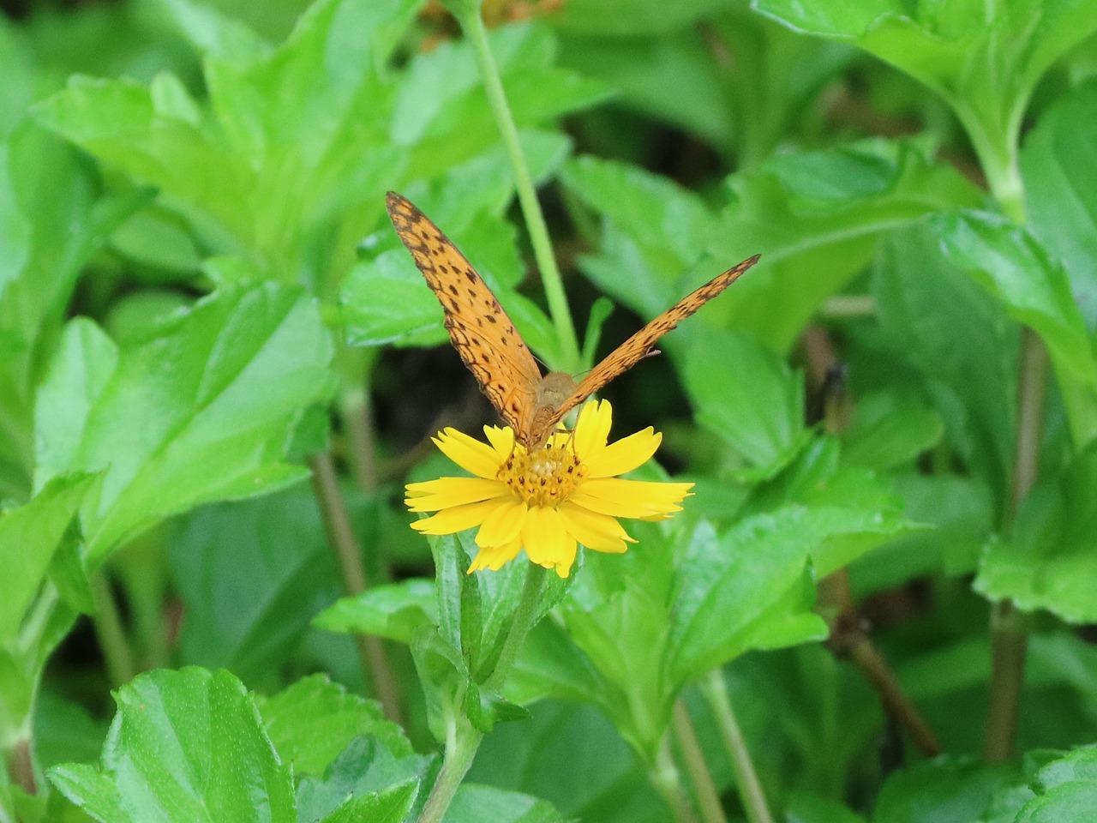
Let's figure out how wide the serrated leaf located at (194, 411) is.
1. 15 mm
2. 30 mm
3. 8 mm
2.
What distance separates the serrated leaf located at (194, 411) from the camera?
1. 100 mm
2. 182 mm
2.
